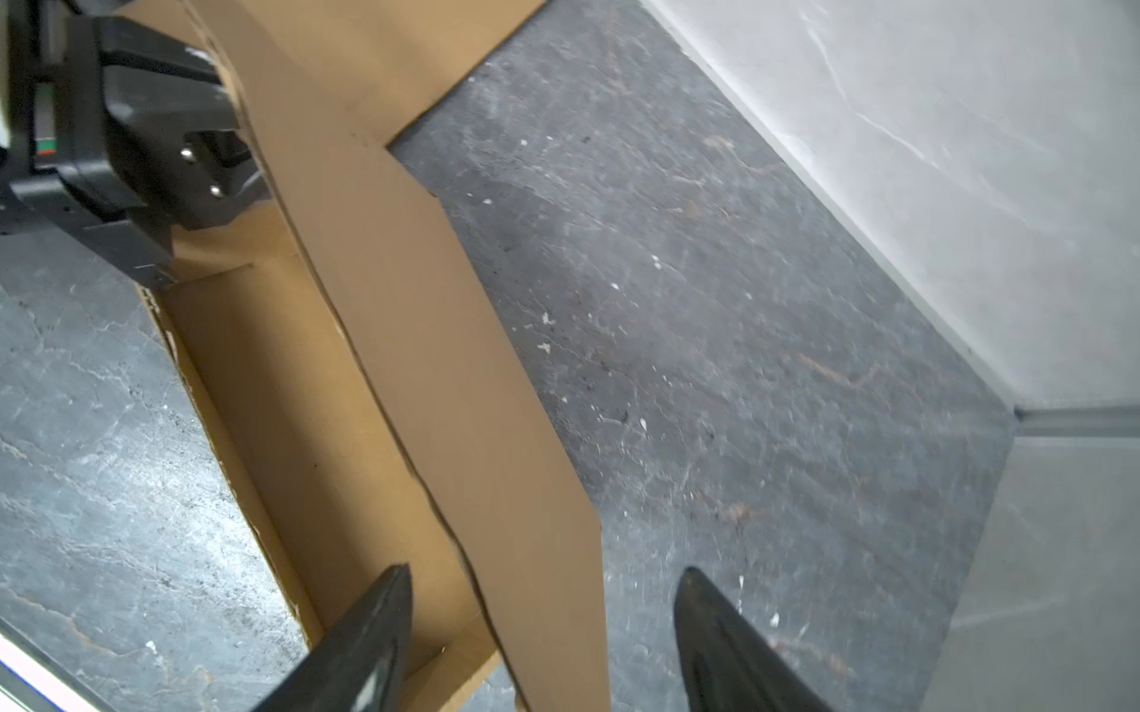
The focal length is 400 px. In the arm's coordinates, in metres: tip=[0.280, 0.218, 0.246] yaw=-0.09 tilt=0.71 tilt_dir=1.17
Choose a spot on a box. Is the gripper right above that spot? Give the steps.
Box: at (362, 446)
Going straight down, the gripper lands at: (466, 486)
Offset right in the image: about -0.077 m
Offset up in the image: about 0.030 m
Image right, in the arm's axes = (cos(yaw), sin(yaw)) = (cos(-0.09), sin(-0.09)) = (0.996, -0.090)
Image up, in the arm's axes = (-sin(yaw), cos(yaw)) = (0.090, 0.996)
Move = offset right * image right + offset up * image up = -0.077 * (0.996, -0.090) + 0.030 * (0.090, 0.996) = (-0.074, 0.037) m
Goal = tip + move = (0.280, 0.218) + (-0.074, 0.037) = (0.206, 0.255) m
Distance to move = sqrt((-0.074)^2 + 0.037^2) = 0.083 m
Lined up (within 0.02 m)? 0.083 >= 0.02, so no
